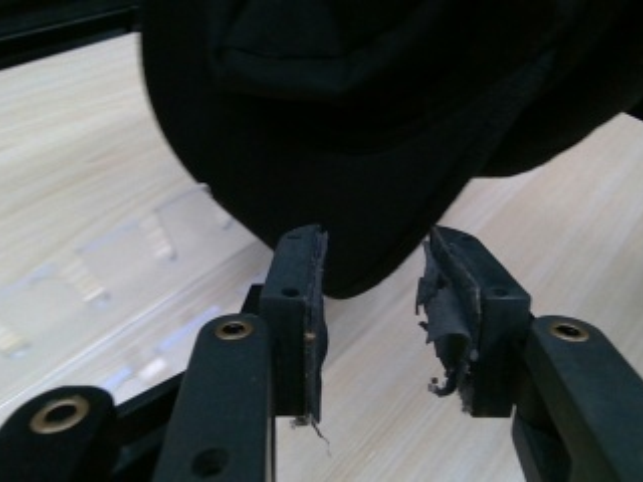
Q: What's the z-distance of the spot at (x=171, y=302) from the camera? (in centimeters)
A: 26.1 centimeters.
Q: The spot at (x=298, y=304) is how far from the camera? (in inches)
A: 3.0 inches.
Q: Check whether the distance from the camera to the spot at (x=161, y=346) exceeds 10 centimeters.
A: Yes.
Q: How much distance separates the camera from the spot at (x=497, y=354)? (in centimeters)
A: 7.7 centimeters.
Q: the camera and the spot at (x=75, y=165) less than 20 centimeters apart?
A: No.
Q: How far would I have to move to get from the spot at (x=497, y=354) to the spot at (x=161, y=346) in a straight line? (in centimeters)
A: 20.9 centimeters.
